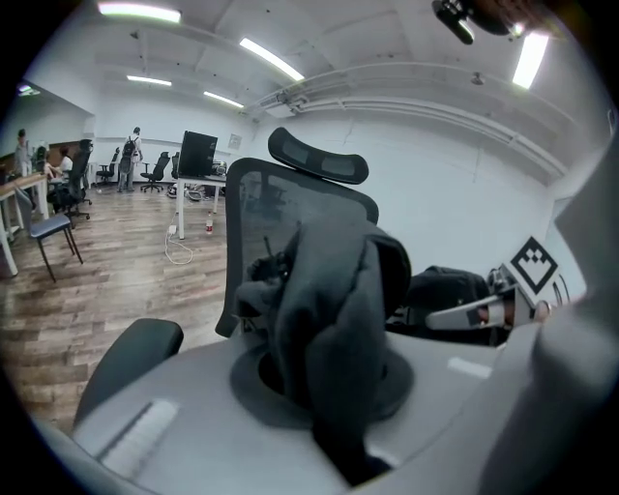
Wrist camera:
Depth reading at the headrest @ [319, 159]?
48.3 cm.
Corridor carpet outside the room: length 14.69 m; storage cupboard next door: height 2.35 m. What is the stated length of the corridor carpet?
The stated length of the corridor carpet is 14.69 m.
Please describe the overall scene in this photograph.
The photograph, taken through a wide-angle lens, shows a white-walled office with a wood-patterned floor and bright strip lights on the ceiling. A black office chair with a dark fabric item in front of it occupies the centre, and a black-and-white square marker is visible on the right. Desks, further chairs and several people appear in the background on the left.
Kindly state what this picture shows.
The picture shows a wide-angle view of an office in which a dark fabric item lies in front of a black office chair, with desks and people in the background.
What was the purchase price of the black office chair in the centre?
The photograph cannot tell that.
